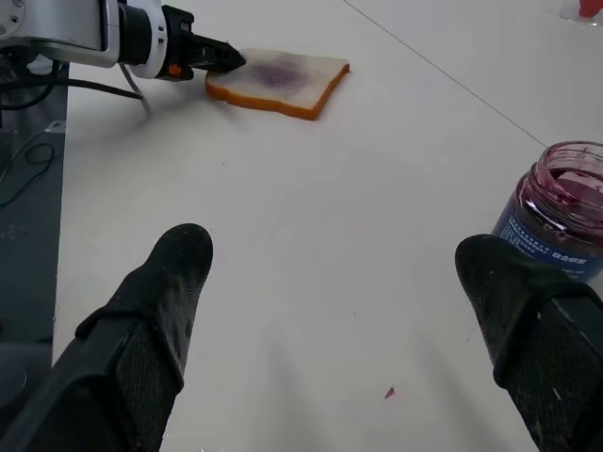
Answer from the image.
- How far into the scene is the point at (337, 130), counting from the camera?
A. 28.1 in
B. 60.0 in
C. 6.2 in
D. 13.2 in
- D.
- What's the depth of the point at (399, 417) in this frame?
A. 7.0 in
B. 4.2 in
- A.
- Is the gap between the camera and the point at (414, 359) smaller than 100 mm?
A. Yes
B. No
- B.
